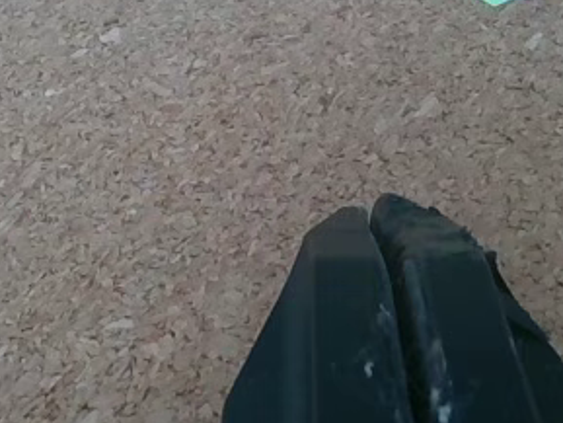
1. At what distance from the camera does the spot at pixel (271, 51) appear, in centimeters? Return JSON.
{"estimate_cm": 13.6}
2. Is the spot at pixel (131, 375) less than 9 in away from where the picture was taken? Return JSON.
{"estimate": true}
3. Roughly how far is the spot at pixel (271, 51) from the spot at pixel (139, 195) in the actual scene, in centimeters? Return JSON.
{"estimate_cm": 3.8}
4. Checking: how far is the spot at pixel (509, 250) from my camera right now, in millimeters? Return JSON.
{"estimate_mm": 105}
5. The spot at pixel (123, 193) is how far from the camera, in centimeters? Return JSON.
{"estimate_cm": 11.9}
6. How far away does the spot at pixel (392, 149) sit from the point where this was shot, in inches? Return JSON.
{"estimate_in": 4.7}
